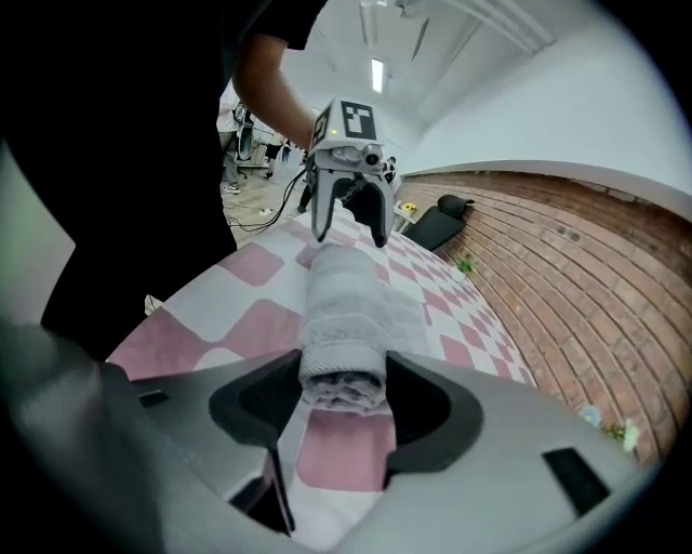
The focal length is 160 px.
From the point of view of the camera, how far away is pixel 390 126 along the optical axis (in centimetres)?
309.5

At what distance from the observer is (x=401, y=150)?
3.346 meters

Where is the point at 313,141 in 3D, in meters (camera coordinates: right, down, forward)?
(-0.048, -0.188, 0.192)

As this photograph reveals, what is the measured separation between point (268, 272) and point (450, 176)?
6.705 feet

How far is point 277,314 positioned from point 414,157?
13.265 feet

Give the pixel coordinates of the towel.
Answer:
[346, 302]

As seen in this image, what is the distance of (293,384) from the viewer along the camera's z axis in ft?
0.242

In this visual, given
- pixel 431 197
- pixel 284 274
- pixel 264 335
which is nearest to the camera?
pixel 264 335

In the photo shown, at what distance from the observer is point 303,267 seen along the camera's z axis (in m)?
0.225

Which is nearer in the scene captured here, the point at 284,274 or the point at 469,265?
the point at 284,274

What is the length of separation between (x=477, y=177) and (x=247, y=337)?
1637mm

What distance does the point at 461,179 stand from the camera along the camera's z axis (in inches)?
48.25

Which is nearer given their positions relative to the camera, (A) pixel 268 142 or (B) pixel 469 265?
(B) pixel 469 265

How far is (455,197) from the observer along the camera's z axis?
1.005 metres

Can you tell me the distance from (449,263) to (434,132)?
9.999 ft

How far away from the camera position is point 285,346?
5.08 inches

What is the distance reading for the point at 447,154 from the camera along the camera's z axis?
141.5cm

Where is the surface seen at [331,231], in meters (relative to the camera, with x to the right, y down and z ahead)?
(-0.036, -0.101, 0.379)
